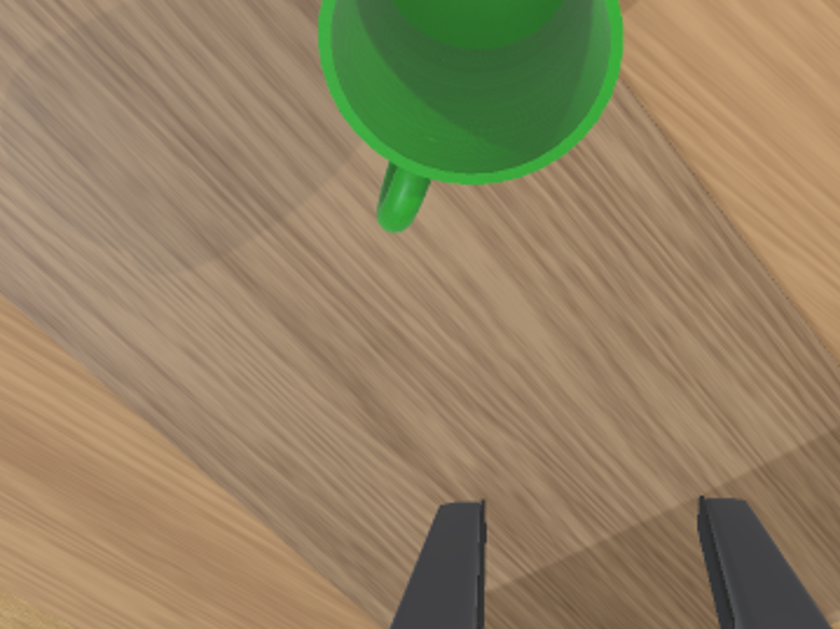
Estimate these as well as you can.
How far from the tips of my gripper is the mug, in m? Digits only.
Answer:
0.220
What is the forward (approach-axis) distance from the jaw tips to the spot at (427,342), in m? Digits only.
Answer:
0.223
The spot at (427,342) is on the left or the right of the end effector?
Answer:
left
